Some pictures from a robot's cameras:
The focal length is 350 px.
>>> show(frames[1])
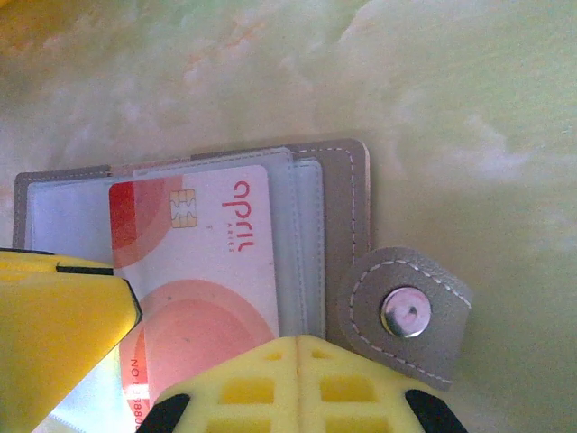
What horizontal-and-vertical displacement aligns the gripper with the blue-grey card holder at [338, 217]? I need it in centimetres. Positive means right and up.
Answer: 1.1, 3.4
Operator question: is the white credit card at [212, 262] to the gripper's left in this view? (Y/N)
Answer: Y
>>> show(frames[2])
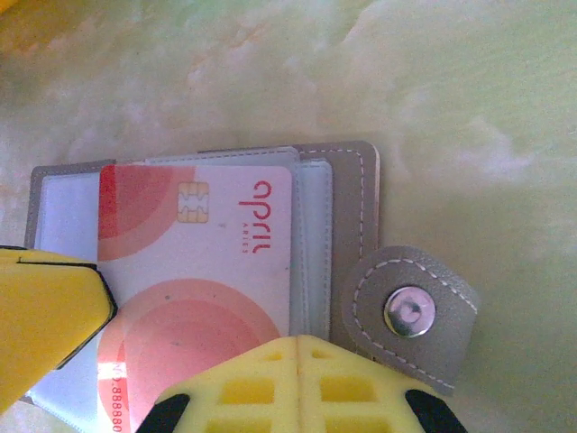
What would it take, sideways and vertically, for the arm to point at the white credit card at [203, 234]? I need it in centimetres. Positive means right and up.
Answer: -2.6, 2.7
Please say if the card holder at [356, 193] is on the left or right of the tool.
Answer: right
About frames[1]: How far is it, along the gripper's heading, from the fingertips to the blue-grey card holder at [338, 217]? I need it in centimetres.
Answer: 1.4
